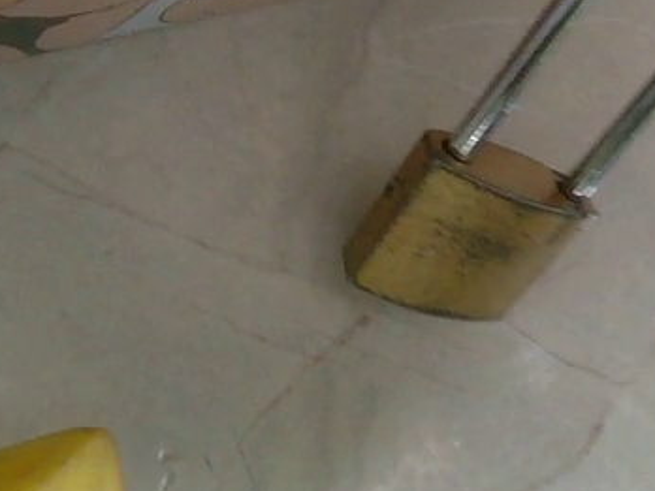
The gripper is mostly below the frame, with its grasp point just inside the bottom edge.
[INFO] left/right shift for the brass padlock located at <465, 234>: 9 mm right
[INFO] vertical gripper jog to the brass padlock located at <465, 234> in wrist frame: 21 mm up
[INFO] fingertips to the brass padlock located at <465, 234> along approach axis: 23 mm
